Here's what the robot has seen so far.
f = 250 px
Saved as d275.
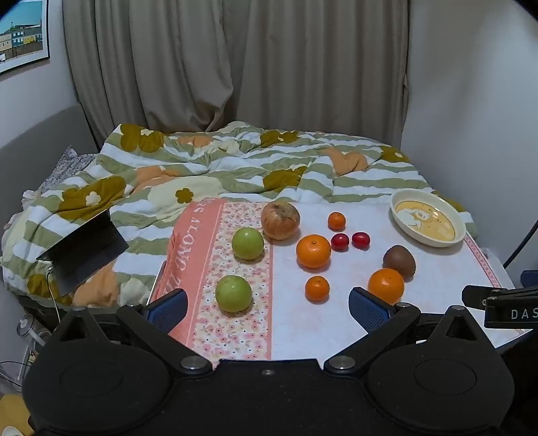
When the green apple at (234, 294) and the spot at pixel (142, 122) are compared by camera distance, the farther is the spot at pixel (142, 122).
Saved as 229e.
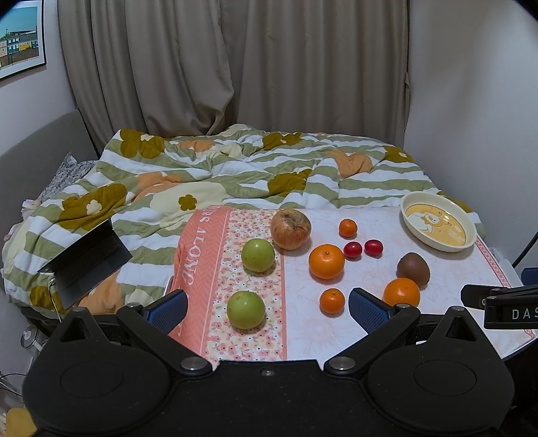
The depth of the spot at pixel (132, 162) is 102.6 centimetres.
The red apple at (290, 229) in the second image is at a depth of 41.1 centimetres.
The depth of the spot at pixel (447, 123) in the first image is 93.2 centimetres.
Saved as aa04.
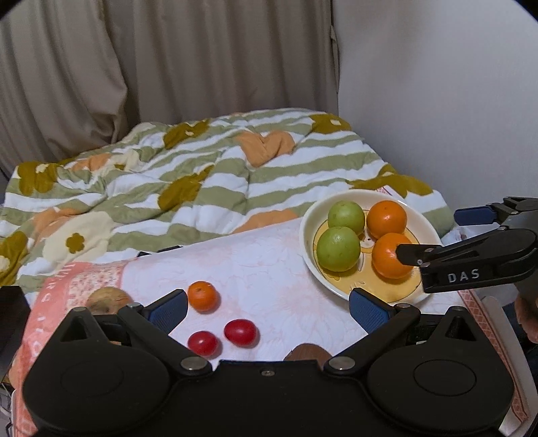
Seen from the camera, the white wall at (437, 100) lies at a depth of 61.1 centimetres.
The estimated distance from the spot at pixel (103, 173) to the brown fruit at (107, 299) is 79.7 centimetres.
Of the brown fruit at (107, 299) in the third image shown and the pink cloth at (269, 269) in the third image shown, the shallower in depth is the brown fruit.
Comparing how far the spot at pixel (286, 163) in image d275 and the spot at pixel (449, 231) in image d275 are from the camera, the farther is the spot at pixel (286, 163) in image d275.
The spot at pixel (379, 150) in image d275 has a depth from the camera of 121.4 centimetres.
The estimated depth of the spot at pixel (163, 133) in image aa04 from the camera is 103.6 centimetres.
